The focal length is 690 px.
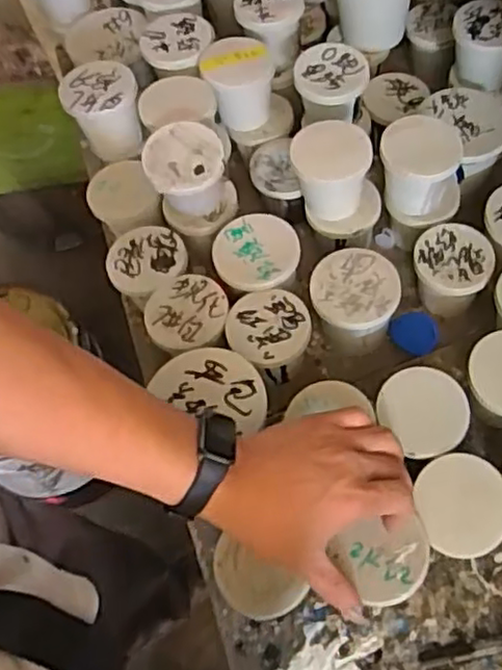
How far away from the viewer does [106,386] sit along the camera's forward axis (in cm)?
41.8

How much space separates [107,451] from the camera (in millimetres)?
423

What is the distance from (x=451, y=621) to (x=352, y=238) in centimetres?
33.2

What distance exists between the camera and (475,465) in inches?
20.40

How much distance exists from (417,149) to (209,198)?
0.204 meters

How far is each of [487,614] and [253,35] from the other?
22.51 inches

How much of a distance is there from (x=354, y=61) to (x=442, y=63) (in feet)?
0.536

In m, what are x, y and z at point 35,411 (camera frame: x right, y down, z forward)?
(-0.114, 0.039, 0.396)

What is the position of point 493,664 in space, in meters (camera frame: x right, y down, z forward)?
(0.186, 0.246, 0.529)

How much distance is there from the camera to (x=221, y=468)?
44.2 cm

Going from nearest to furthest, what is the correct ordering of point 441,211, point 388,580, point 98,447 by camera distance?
point 98,447 < point 388,580 < point 441,211

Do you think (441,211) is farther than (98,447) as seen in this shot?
Yes

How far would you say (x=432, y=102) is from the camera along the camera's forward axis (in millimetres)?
669

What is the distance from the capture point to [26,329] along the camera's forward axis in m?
0.390

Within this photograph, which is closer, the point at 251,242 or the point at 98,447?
the point at 98,447

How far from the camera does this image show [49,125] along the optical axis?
3.888ft

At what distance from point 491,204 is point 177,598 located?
798mm

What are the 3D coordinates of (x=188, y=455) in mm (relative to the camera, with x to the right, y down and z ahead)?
(-35, 70, 433)

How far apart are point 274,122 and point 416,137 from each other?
0.172m

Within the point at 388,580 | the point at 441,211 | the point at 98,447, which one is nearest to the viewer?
the point at 98,447

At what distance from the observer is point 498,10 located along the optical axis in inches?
25.63

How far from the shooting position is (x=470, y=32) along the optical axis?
0.645 m
